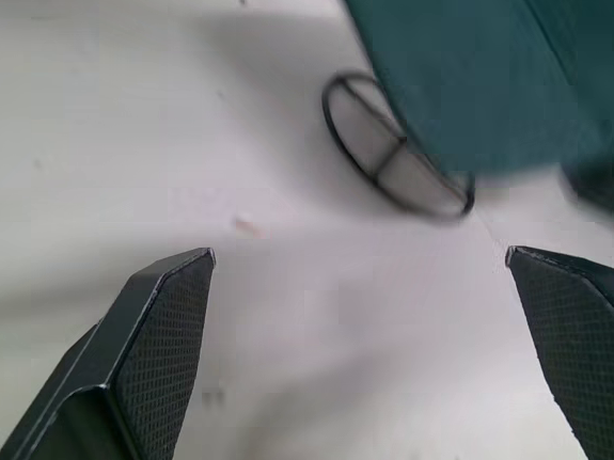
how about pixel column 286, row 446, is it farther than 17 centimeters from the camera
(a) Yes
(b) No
(b)
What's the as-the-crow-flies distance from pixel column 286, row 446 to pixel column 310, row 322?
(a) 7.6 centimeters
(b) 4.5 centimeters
(b)
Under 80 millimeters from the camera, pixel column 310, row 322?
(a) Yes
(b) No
(b)
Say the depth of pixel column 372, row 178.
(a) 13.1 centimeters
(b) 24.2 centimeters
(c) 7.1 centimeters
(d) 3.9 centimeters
(b)
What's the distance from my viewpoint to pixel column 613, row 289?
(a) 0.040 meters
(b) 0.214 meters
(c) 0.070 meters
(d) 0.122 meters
(c)
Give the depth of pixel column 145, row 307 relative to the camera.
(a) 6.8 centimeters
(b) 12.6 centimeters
(a)
